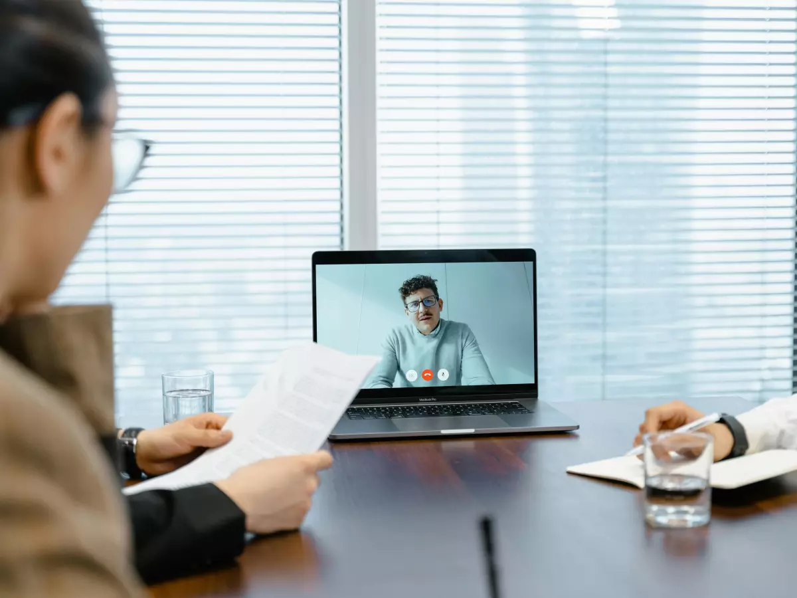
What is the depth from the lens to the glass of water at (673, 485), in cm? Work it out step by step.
Opposite edges: (677, 431), (677, 528)
Physical size across the view ~ 11.2 cm
Size in the image = 528 - 431 = 97 px
Focal length ~ 840 px
Distance from the camera = focal length * physical size / size in the image = 840 * 11.2 / 97 = 97.0 cm
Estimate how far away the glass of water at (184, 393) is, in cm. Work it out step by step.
Opposite edges: (176, 370), (176, 421)
Physical size across the view ~ 8.5 cm
Size in the image = 421 - 370 = 51 px
Distance from the camera = focal length * physical size / size in the image = 840 * 8.5 / 51 = 140.0 cm
